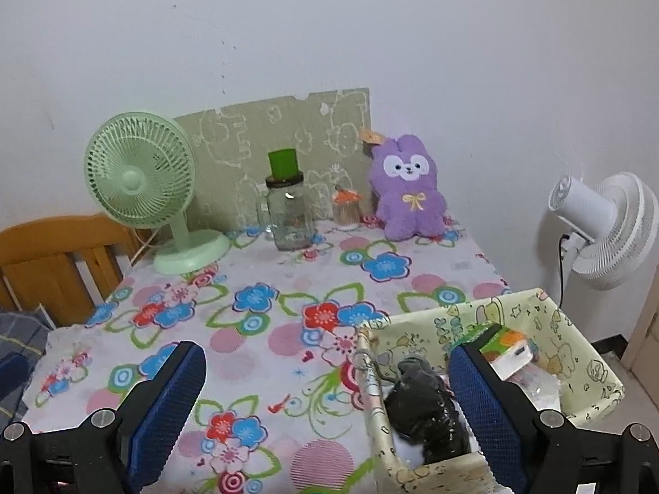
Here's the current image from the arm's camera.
Width of the purple plush bunny please. Tell me briefly.
Answer: 0.118 m, roughly.
Please report the distance between the lens and the white fan at pixel column 612, row 219. Tell me briefly.
Answer: Maybe 0.569 m.
How far is the white fan at pixel column 612, row 219 located from the purple plush bunny at pixel column 402, row 175? Tell me briefly.
Answer: Roughly 0.493 m in a straight line.
